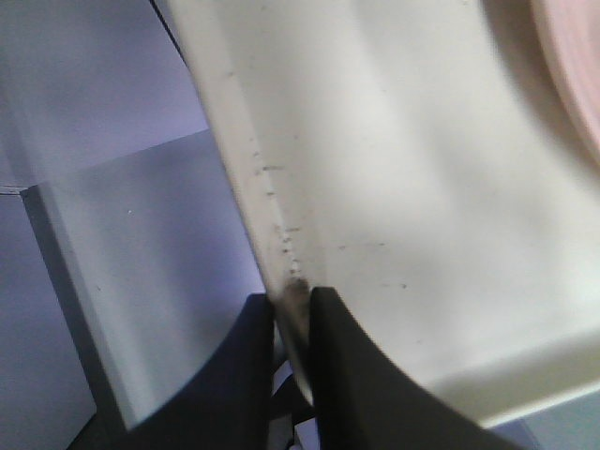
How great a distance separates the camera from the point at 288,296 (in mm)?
119

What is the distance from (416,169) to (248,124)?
0.160 ft

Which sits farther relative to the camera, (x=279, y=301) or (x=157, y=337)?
(x=157, y=337)

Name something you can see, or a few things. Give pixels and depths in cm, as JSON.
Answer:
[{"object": "pink plate", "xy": [581, 66], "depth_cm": 12.6}]

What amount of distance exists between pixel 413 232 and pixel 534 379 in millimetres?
54

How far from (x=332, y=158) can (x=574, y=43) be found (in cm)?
7.2

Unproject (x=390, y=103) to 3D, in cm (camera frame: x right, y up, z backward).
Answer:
(2.8, 2.8, -13.0)

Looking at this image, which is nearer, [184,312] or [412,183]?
[412,183]

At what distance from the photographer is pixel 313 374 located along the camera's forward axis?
0.109m

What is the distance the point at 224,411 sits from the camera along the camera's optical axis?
0.067 metres

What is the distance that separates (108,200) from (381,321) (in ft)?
3.229

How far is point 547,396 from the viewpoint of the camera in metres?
0.128

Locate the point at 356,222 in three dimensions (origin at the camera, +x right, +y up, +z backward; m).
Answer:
(0.019, -0.005, -0.131)

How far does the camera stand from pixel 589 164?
0.136 metres

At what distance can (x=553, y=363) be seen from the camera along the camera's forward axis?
134mm

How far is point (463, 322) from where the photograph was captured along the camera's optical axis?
0.135m

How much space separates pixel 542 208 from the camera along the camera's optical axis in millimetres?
135

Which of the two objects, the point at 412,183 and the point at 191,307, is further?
the point at 191,307
